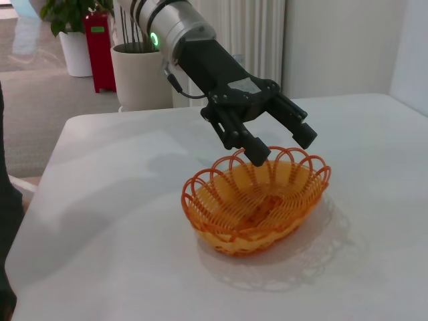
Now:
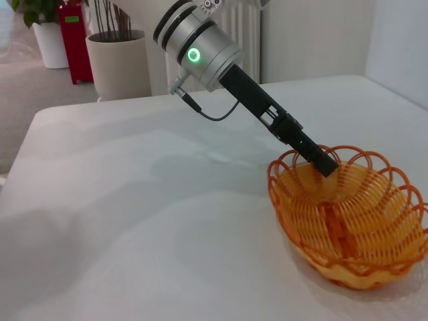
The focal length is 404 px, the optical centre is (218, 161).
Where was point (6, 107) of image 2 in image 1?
[30, 112]
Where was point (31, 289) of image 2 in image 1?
[64, 290]
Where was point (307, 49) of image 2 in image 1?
[331, 66]
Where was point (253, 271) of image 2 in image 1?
[278, 283]
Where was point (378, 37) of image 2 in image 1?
[403, 57]
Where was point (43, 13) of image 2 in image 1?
[70, 23]
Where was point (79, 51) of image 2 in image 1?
[103, 60]
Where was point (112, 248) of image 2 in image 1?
[140, 254]
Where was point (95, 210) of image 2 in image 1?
[125, 217]
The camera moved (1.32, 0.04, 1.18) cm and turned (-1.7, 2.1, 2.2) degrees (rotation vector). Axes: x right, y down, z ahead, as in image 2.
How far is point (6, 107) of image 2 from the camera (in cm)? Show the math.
In image 1: (30, 112)
Lens distortion: small
Corrected for the turn = (30, 112) rotated by (1.7, -2.1, -2.2) degrees = (9, 107)
Disparity in x = 9 - 6 = 3 px, too small to triangulate
Estimated depth ≈ 254.9 cm
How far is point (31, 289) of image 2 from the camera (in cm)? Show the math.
In image 1: (64, 290)
Lens distortion: small
Corrected for the turn = (64, 290) rotated by (1.7, -2.1, -2.2) degrees = (53, 285)
Disparity in x = 53 - 31 = 22 px
Pixels from centre = 53 - 218 = -165 px
Depth = (focal length * move right - pixels from centre * move ahead) / disparity = (404 * 1.32 - (-165) * 1.18) / 22 = (533.28 - (-194.7)) / 22 = 727.98 / 22 = 33.1 cm
